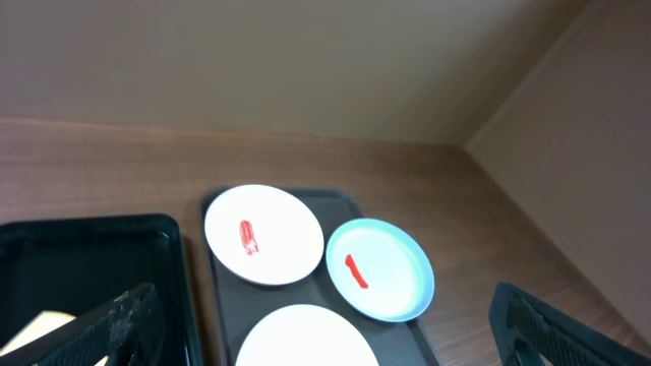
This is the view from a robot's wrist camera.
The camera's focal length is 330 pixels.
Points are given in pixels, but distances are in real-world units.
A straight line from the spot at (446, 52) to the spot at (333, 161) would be 35.2 cm long.
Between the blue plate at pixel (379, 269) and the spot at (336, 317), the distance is 13.5 cm.
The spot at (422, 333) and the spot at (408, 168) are 44.1 cm apart.
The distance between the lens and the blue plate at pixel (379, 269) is 55.7 cm.
